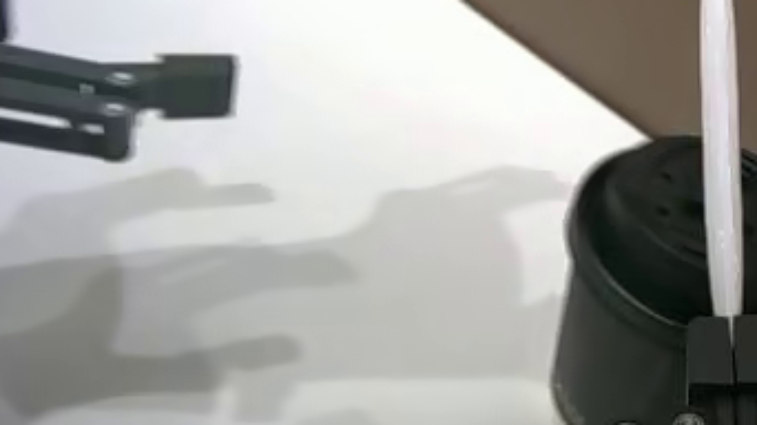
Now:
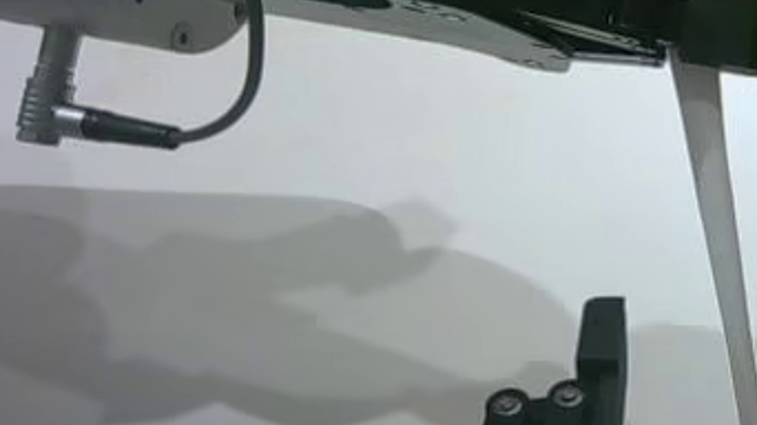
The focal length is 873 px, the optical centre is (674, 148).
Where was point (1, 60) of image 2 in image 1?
out of view
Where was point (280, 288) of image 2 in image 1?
out of view
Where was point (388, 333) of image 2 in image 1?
out of view
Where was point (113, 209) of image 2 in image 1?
out of view
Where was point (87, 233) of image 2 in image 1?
out of view
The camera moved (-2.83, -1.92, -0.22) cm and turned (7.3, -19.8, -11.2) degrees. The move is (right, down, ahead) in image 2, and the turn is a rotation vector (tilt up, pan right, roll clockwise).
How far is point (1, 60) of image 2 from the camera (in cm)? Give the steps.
Same point in image 1: out of view, so can't triangulate
Depth ≈ 39.2 cm
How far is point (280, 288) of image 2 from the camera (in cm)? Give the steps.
Same point in image 1: out of view, so can't triangulate
Depth ≈ 33.8 cm
